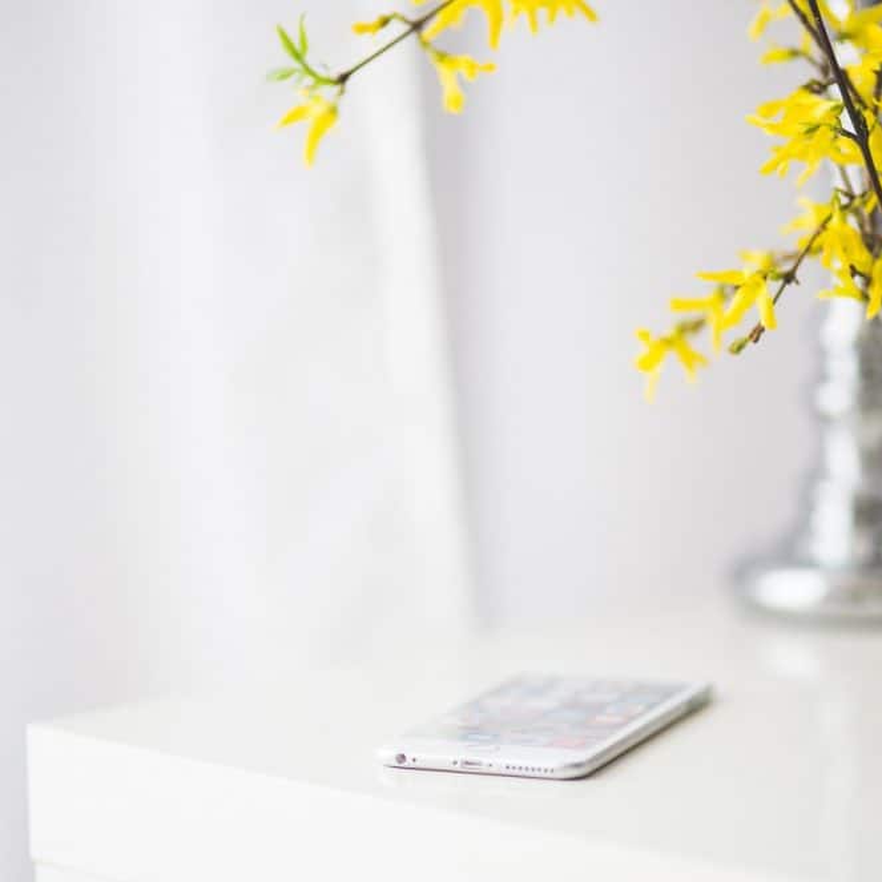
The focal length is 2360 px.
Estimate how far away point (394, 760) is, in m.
0.953
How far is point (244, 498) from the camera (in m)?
1.423
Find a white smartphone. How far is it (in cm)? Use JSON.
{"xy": [546, 725], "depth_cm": 99.9}
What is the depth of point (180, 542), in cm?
138.1
